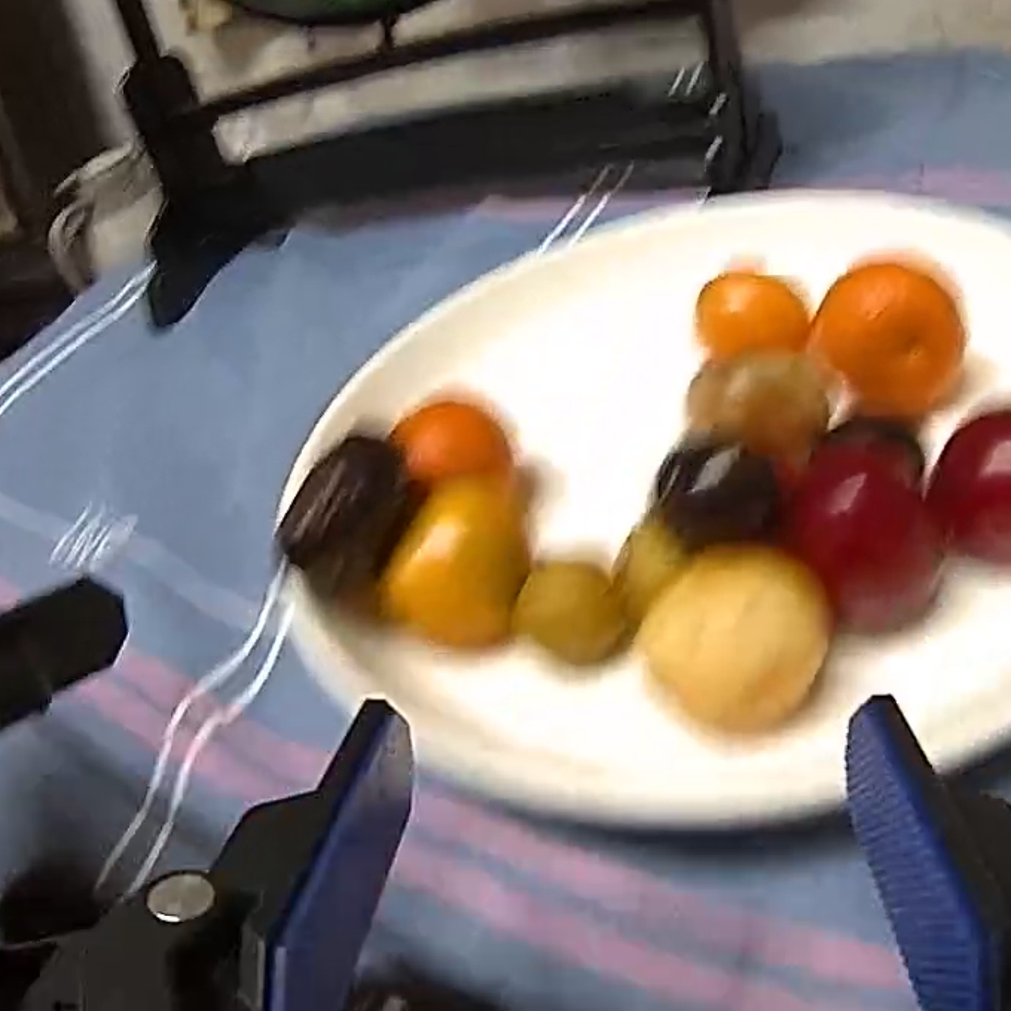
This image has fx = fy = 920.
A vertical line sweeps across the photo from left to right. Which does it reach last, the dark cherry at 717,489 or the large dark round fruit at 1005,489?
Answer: the large dark round fruit
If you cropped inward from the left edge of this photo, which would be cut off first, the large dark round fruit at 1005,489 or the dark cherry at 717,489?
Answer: the dark cherry
